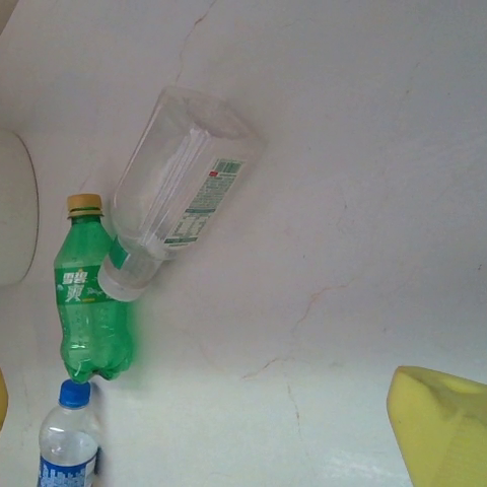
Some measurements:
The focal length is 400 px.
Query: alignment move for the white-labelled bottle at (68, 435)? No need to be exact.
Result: left by 129 mm, then down by 284 mm
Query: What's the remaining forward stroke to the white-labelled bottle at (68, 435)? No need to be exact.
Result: 202 mm
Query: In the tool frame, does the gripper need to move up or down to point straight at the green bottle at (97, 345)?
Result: down
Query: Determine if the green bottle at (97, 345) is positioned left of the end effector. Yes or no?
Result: yes
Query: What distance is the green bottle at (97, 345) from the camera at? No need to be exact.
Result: 336 mm
